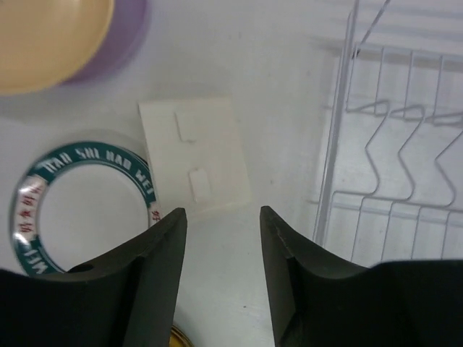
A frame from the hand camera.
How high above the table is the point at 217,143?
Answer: about 44 millimetres
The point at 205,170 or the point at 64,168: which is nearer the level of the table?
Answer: the point at 64,168
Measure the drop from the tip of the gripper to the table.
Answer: about 182 millimetres
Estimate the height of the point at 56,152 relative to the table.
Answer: about 26 millimetres
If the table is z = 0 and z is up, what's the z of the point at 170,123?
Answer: about 61 millimetres
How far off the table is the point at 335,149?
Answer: about 0 millimetres
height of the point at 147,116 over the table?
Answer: about 69 millimetres
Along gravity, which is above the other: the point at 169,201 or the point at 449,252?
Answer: the point at 169,201
